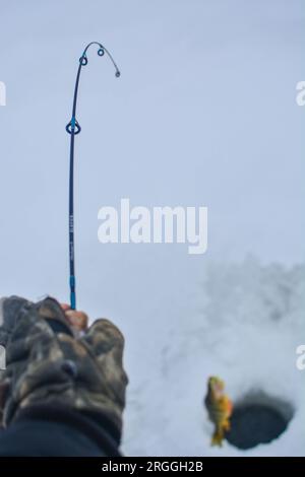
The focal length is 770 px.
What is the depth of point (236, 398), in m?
1.84
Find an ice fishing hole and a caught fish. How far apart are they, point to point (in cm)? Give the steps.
Ice fishing hole: at (258, 420), depth ≈ 184.2 cm
Caught fish: at (218, 409), depth ≈ 183.6 cm
Gap across the image ≈ 10.2 cm
Depth gap = 184.2 − 183.6 = 0.6 cm
Straight-line distance = √(gap across the image² + depth gap²) = √(10.2² + 0.6²) = 10.2 cm
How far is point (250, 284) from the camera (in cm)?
193.0
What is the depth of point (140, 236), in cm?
195.6
